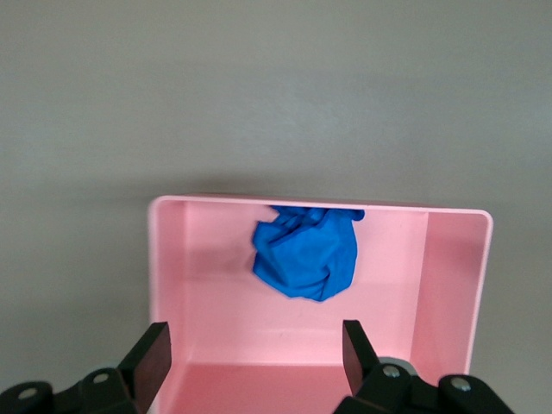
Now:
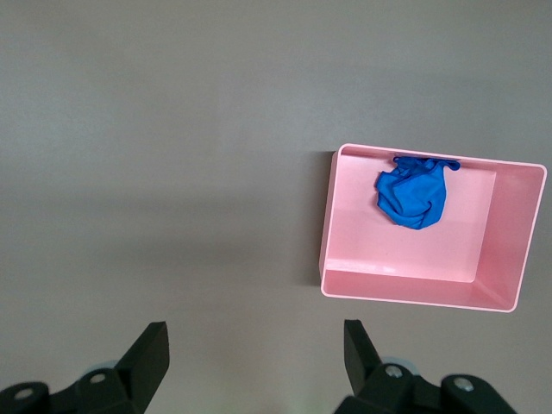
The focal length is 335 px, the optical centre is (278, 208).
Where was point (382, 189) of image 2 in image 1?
[261, 247]
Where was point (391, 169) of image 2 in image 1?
[273, 216]
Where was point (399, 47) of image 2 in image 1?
[270, 33]
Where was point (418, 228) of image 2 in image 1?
[320, 299]
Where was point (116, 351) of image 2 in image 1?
out of view
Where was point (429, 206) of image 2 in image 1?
[326, 273]
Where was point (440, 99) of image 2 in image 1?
[338, 109]
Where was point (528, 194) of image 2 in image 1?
[469, 252]
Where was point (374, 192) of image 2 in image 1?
[251, 251]
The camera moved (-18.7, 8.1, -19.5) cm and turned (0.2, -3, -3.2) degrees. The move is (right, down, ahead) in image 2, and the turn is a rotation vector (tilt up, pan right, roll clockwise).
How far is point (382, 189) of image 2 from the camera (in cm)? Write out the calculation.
Match in image 1: (261, 247)
Lens distortion: small
With the camera's turn undone = (261, 247) rotated by (-0.2, 3, 3.2) degrees = (276, 248)
Disparity in x = 276 - 382 = -106 px
Pixels from centre = 276 - 278 = -2 px
Depth = (focal length * move right - pixels from centre * move ahead) / disparity = (335 * (-18.7) - (-2) * (-19.5)) / (-106) = (-6264.5 - 39) / (-106) = -6303.5 / (-106) = 59.5 cm
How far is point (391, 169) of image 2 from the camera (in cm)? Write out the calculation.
Match in image 1: (273, 216)
Lens distortion: small
With the camera's turn undone = (273, 216) rotated by (-0.2, 3, 3.2) degrees = (290, 217)
Disparity in x = 290 - 391 = -101 px
Pixels from centre = 290 - 278 = 12 px
Depth = (focal length * move right - pixels from centre * move ahead) / disparity = (335 * (-18.7) - 12 * (-19.5)) / (-101) = (-6264.5 - (-234)) / (-101) = -6030.5 / (-101) = 59.7 cm
